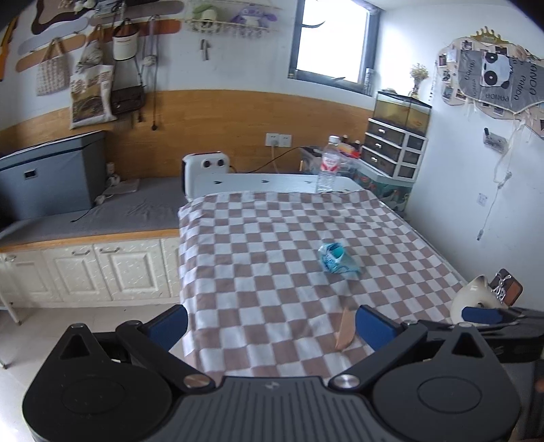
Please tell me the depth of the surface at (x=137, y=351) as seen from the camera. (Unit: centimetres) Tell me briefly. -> 7.1 cm or so.
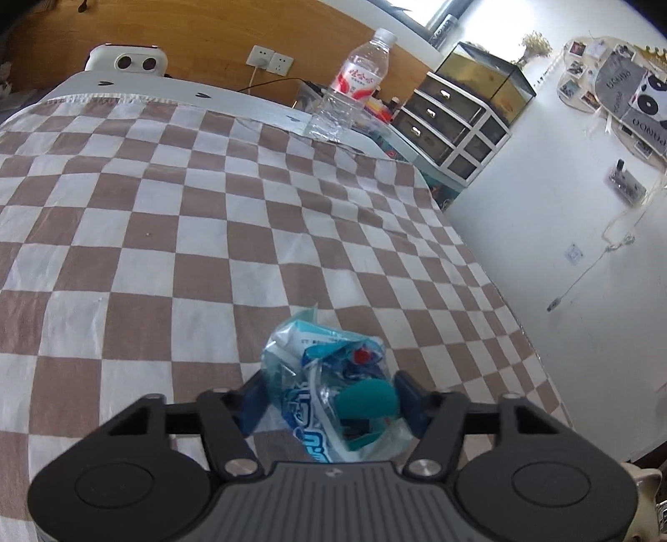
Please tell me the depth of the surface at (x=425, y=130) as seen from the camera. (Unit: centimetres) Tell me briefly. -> 91.5 cm or so.
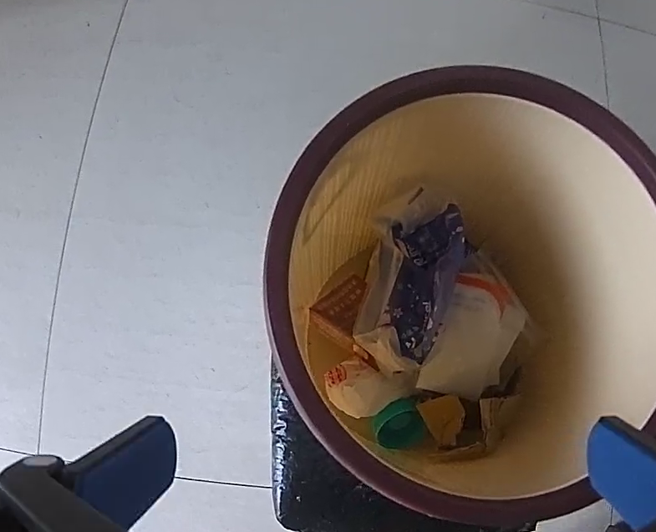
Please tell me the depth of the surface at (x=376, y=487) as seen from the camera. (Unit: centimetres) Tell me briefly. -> 27.8 cm or so.
